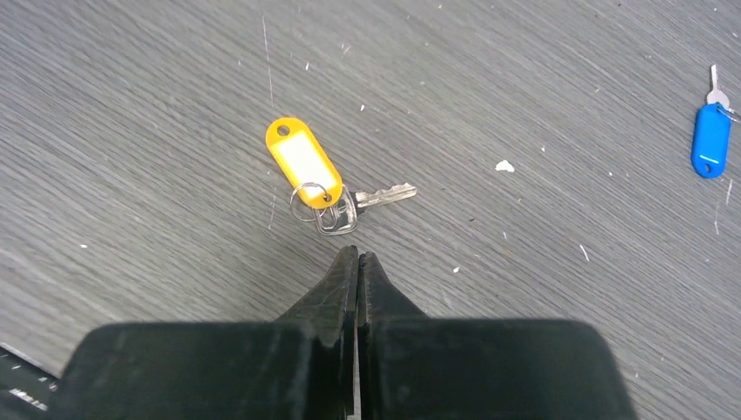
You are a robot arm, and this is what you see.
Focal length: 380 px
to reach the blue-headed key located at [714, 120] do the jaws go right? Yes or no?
yes
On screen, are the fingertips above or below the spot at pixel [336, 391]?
above
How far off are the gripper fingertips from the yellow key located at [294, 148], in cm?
6.6 cm
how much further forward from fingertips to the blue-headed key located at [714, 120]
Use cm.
11.4 cm
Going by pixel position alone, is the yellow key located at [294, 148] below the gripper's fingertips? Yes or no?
no
